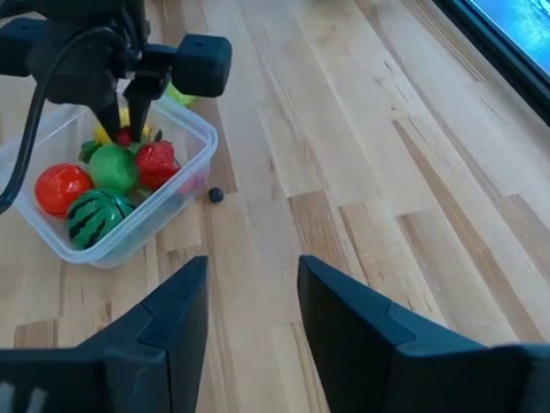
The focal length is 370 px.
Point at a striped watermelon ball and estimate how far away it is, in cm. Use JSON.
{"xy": [102, 207], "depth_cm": 32.5}
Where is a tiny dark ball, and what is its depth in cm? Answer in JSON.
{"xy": [217, 195], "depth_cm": 37.9}
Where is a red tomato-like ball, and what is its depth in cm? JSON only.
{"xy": [63, 181], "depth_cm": 35.1}
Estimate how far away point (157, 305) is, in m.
0.074
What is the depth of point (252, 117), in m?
0.439
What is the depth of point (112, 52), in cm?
24.2
